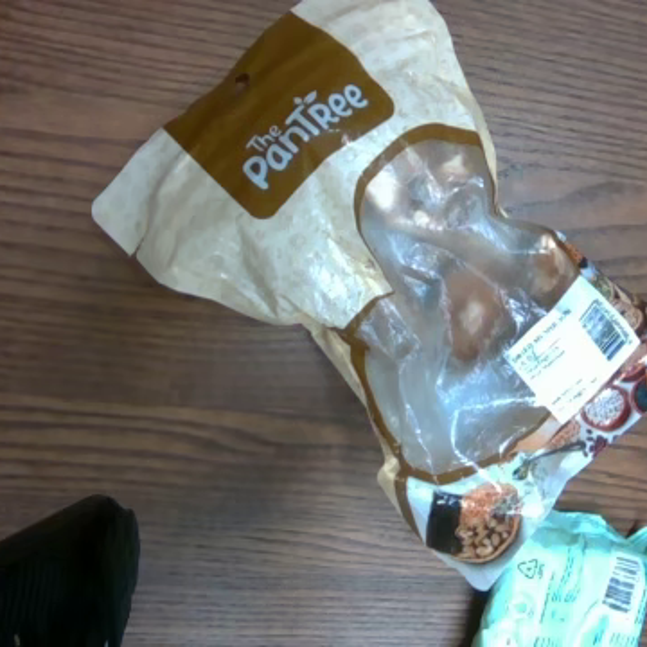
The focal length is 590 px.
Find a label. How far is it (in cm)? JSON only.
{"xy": [570, 353], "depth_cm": 23.3}
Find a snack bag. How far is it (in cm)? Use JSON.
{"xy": [297, 205], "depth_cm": 19.9}
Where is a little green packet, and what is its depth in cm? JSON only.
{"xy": [577, 581], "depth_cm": 25.8}
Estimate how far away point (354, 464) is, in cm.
25.9
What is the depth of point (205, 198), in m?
0.205
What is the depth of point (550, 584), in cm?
25.5
